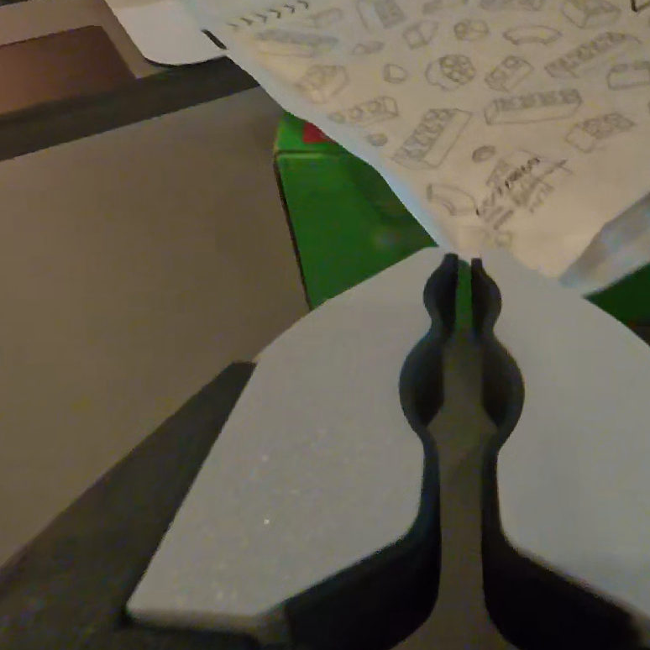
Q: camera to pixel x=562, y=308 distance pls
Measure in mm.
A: 102mm
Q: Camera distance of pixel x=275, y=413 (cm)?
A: 9.0cm
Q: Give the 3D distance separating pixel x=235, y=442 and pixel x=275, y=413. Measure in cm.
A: 0.6cm
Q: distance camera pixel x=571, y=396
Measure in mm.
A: 85mm
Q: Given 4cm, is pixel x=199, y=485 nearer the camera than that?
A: No
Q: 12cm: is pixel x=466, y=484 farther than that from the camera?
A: Yes
